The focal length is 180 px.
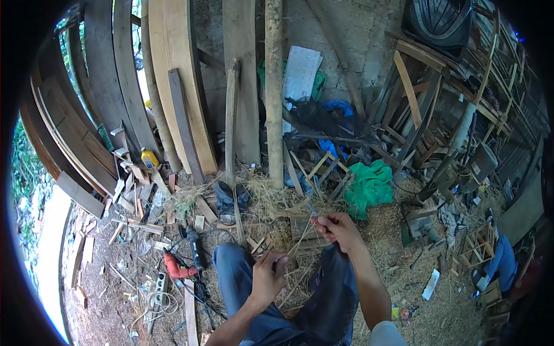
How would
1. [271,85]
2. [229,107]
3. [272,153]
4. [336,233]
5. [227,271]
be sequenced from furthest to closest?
[272,153] → [229,107] → [271,85] → [227,271] → [336,233]

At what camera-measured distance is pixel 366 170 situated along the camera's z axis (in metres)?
0.939

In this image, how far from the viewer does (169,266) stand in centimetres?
73.9

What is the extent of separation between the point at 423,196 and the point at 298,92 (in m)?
1.063

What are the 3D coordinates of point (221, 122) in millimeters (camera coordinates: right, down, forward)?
(-473, -427, 1254)

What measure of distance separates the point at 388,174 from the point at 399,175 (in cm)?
38.3

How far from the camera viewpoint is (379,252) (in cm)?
86.5

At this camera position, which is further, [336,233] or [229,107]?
[229,107]

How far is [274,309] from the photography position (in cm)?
44.0

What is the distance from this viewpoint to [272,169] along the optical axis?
3.282 feet

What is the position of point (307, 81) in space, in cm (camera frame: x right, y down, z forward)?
(16.7, -67.0, 110.1)

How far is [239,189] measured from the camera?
104.7cm

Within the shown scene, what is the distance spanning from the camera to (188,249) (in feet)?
2.786

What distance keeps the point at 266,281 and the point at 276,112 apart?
0.745 m

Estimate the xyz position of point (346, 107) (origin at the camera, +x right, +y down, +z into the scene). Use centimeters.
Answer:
(52.8, -59.9, 135.1)

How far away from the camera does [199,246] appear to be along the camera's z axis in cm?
84.2

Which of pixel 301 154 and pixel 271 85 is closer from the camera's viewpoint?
pixel 271 85

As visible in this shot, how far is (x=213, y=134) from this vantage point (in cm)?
115.5

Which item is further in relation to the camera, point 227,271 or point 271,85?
point 271,85

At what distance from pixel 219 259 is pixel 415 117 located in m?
1.182

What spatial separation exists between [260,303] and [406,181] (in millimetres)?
1312

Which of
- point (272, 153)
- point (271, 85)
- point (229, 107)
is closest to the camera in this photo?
point (271, 85)

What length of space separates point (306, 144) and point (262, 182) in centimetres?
56.4
